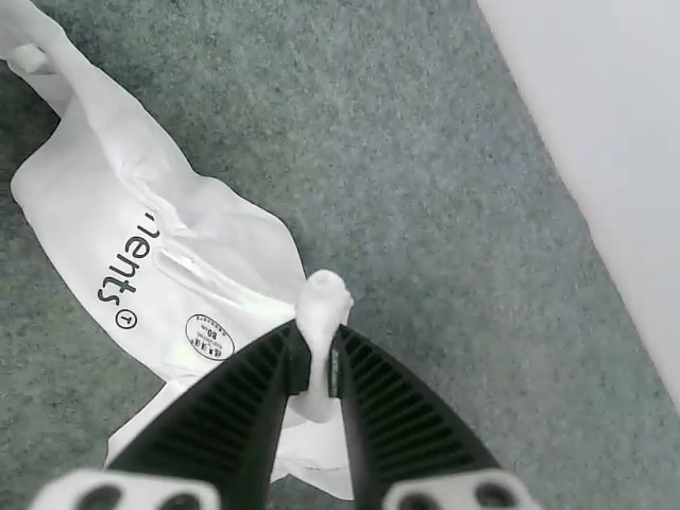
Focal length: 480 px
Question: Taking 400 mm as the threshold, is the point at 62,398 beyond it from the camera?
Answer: no

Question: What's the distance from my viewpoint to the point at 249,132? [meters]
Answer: 0.314

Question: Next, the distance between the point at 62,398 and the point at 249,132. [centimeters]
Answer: 19.2

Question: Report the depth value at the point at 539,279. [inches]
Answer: 16.3

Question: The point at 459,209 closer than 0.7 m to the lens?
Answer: yes

